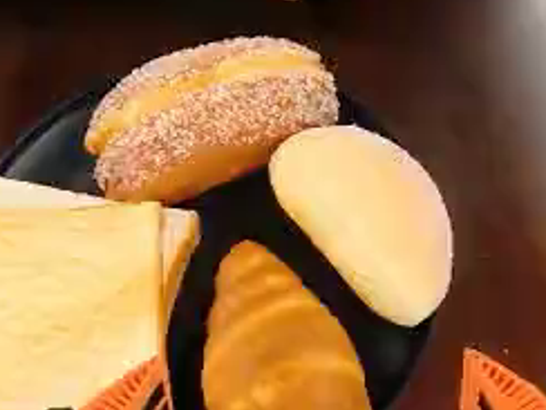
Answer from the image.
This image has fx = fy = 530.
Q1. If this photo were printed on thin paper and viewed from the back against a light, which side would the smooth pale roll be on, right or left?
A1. Left

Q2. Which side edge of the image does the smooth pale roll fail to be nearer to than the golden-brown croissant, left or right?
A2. Left

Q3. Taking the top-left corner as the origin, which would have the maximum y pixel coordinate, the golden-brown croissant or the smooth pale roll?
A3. The golden-brown croissant

